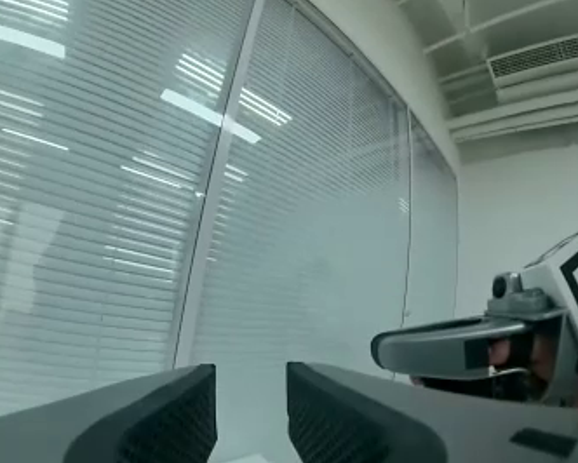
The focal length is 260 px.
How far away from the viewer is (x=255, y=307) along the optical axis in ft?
2.170

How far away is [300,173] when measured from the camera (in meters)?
0.811

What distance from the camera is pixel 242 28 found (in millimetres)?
700

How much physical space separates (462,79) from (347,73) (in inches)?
71.15

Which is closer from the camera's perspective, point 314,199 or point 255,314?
point 255,314

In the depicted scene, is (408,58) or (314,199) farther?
(408,58)

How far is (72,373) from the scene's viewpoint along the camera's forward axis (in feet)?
1.175

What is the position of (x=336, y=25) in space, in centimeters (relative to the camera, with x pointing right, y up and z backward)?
(24.3, 92.3, -102.2)

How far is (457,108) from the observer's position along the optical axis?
230.0cm

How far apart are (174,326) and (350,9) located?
5.395 feet

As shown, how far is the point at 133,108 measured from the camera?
479 millimetres

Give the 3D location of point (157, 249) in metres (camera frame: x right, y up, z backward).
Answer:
(-0.275, -0.038, -0.506)

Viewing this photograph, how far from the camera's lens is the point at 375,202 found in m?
1.101

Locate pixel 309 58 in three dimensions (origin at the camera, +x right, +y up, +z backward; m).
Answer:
(0.093, 0.656, -0.907)

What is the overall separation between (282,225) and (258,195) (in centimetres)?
11.3

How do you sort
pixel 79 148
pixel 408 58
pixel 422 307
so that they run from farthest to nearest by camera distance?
1. pixel 408 58
2. pixel 422 307
3. pixel 79 148

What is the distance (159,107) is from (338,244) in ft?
2.256

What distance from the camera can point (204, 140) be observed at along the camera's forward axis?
599mm

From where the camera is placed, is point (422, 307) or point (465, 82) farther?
point (465, 82)

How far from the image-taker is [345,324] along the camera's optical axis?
913 mm

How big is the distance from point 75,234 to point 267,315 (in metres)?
0.502

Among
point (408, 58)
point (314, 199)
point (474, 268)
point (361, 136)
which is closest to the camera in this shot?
point (314, 199)

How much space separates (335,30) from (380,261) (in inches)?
41.06
